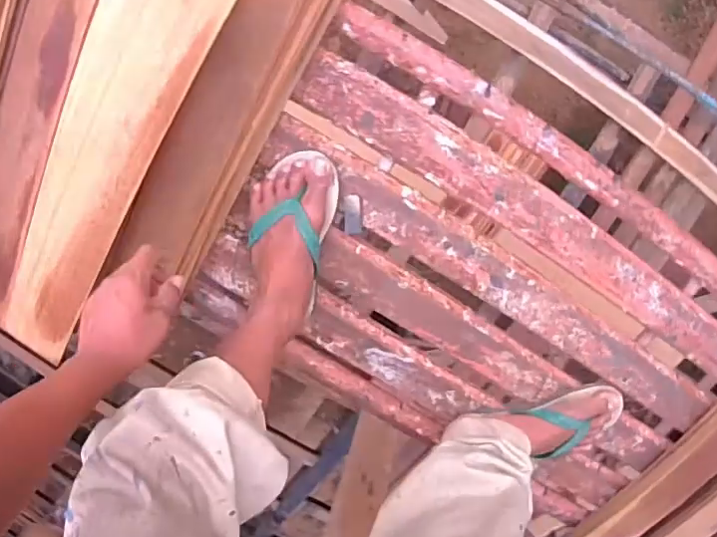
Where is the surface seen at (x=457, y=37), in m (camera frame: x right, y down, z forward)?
(0.390, -0.845, 2.153)

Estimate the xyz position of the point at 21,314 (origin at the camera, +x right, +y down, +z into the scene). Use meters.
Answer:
(-0.422, 0.063, 0.692)

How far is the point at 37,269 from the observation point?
659mm

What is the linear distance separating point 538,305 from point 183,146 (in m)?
0.473

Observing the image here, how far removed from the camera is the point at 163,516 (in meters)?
0.412

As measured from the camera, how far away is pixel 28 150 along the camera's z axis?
0.591 m

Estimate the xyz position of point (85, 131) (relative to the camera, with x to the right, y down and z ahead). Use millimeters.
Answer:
(-277, -141, 572)

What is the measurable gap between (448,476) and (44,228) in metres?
0.551

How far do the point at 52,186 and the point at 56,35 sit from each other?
0.559 feet

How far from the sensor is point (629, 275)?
2.352 ft

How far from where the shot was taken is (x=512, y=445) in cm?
73.5

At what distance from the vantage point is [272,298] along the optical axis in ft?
2.369

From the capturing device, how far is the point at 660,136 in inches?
70.16

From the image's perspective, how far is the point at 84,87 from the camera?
0.552m

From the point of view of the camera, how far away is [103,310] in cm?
52.0
